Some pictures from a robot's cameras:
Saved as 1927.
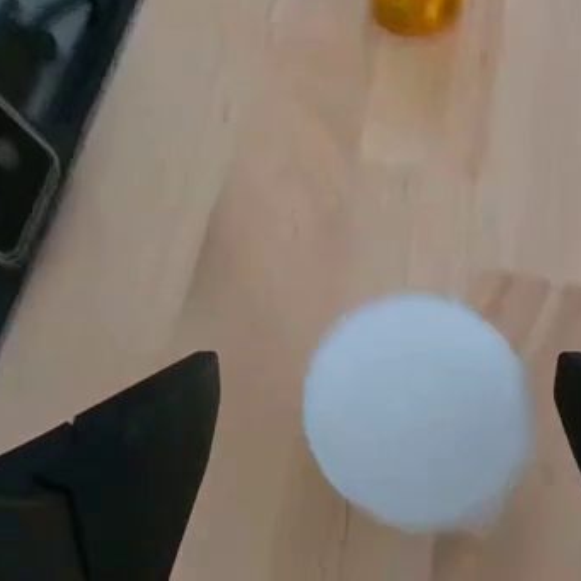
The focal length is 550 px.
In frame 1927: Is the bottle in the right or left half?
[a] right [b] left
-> [a] right
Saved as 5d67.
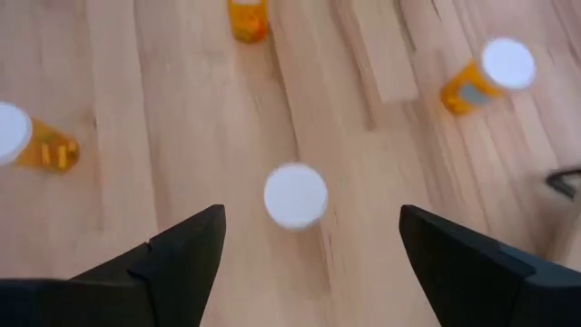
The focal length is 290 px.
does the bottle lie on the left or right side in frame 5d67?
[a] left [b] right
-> [b] right
